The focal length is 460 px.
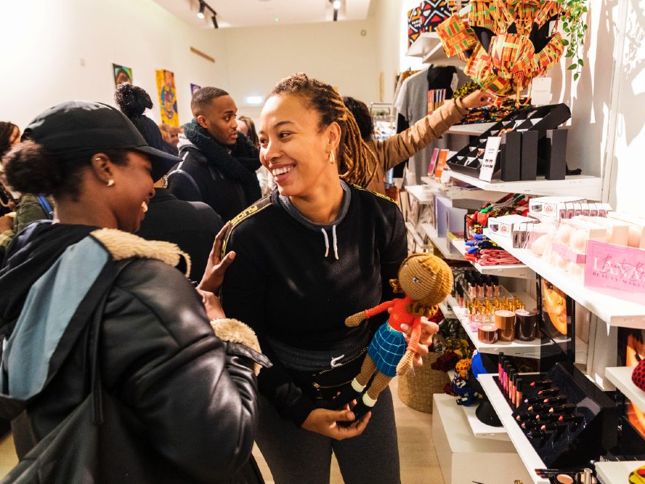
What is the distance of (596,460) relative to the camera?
135 centimetres

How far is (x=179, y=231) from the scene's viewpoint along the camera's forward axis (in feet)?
5.65

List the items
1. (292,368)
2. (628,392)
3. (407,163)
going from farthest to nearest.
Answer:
(407,163) > (292,368) > (628,392)

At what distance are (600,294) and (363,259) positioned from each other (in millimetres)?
615

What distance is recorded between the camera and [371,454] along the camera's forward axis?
1437 millimetres

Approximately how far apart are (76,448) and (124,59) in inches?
278

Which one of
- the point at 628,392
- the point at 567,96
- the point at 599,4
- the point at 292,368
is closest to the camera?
the point at 628,392

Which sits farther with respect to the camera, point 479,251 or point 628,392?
point 479,251

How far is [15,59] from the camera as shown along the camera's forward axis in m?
4.49

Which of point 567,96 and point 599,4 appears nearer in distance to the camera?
point 599,4

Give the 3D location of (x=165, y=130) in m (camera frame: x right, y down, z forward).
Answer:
(-2.18, -1.56, 6.46)

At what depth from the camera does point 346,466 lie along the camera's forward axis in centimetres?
146

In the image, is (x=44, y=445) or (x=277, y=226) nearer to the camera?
(x=44, y=445)

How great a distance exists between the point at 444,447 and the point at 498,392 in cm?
62

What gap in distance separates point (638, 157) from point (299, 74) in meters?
1.12

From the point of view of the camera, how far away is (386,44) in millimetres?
7952

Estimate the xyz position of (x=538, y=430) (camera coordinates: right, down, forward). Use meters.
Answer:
(0.70, 0.61, 1.52)

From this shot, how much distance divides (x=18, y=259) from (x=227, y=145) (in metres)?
1.89

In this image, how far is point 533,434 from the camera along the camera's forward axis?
1538mm

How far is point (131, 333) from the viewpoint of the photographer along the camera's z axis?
2.45ft

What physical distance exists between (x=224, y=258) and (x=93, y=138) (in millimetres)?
458

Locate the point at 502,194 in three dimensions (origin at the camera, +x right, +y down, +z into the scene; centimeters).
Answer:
(91, -24, 235)

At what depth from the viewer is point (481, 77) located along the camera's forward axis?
185 centimetres
